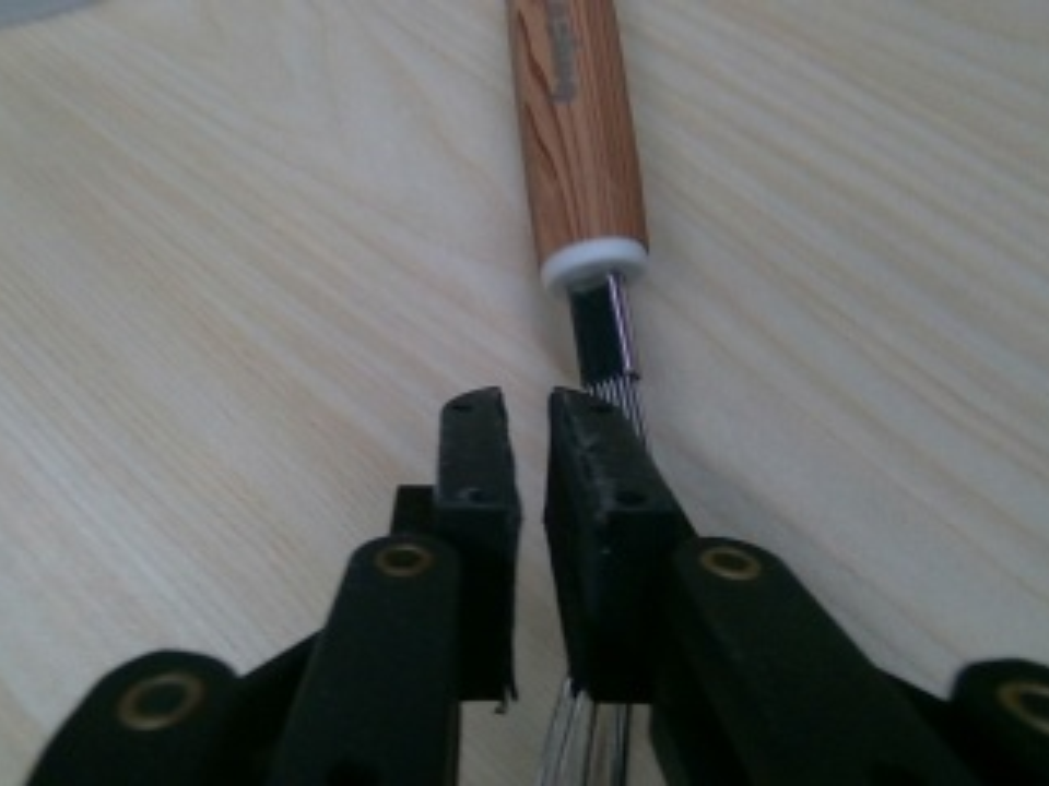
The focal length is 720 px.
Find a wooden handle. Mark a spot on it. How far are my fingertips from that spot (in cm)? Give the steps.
Where the fingertips would meet: pixel (511, 434), depth ≈ 11.2 cm
Wooden handle: pixel (565, 34), depth ≈ 14.3 cm
Forward = object depth − fingertip depth = 14.3 − 11.2 = 3.1 cm
Right of the fingertips ≈ 1.4 cm
Down from the fingertips ≈ -7.9 cm
Distance = √(forward² + right² + down²) = √(3.1² + 1.4² + (-7.9)²) = 8.6 cm
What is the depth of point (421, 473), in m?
0.14
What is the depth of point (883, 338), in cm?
14.2
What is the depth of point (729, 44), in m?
0.16
